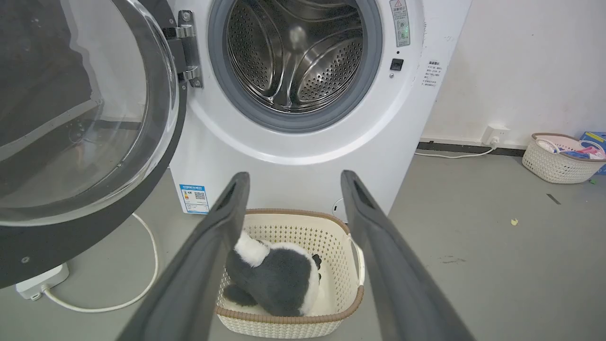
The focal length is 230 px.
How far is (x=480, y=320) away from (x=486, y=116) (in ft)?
3.052

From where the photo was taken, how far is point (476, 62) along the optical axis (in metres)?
0.930

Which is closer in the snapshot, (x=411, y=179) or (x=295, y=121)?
(x=295, y=121)

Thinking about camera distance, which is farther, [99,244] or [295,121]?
[99,244]

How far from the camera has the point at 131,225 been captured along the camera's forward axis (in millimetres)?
680

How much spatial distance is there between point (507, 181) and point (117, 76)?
1.371 meters

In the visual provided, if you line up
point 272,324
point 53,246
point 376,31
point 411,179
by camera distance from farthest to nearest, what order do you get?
point 411,179 → point 376,31 → point 272,324 → point 53,246

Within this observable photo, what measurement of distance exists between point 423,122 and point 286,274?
1.430 ft

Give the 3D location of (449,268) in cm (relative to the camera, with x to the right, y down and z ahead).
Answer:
(41.4, 28.7, 63.0)

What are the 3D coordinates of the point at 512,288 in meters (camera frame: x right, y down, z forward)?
(0.567, 0.330, 0.586)

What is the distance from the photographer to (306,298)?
0.447m

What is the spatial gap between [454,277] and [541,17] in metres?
1.039

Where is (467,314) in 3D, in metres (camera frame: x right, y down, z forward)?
(0.400, 0.356, 0.530)

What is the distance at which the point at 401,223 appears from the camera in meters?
0.757

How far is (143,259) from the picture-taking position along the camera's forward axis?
1.938ft

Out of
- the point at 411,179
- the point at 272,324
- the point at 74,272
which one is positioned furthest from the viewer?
the point at 411,179

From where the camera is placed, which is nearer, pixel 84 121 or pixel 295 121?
pixel 84 121

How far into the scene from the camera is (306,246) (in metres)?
0.597

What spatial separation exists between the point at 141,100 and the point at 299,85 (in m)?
0.592

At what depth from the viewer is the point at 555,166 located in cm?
96.6

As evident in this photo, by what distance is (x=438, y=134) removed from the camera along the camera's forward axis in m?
1.126

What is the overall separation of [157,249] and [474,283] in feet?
2.805

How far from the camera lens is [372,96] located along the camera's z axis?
1.629 feet
